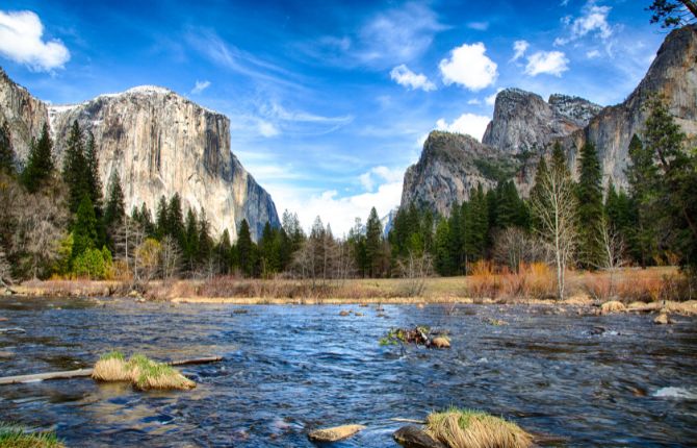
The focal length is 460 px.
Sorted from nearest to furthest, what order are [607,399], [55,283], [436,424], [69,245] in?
[436,424], [607,399], [55,283], [69,245]

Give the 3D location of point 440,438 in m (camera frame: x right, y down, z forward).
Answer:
(1.19, 2.77, 5.98)

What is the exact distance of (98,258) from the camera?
5994 centimetres

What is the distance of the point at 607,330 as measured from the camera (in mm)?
17594

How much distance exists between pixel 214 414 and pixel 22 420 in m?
2.69

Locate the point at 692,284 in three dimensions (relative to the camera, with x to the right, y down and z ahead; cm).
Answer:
(2241, 397, 3008)

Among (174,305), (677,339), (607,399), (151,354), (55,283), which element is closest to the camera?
(607,399)

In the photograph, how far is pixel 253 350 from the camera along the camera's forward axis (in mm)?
14297

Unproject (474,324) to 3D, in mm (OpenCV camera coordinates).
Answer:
(5713, 4538, 20859)

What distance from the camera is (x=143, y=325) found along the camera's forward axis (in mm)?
19625

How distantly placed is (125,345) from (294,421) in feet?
30.8

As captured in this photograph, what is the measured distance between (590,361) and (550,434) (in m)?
6.52

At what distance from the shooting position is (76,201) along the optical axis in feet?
240

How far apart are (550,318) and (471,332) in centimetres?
729

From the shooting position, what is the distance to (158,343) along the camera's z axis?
15.0 meters

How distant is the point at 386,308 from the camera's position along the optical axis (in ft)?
107

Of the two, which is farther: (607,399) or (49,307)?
(49,307)

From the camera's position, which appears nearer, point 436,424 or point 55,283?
point 436,424

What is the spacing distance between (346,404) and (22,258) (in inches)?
2087

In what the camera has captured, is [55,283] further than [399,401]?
Yes

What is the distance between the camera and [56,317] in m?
21.7

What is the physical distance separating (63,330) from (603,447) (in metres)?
17.9

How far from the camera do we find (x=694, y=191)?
27875 millimetres
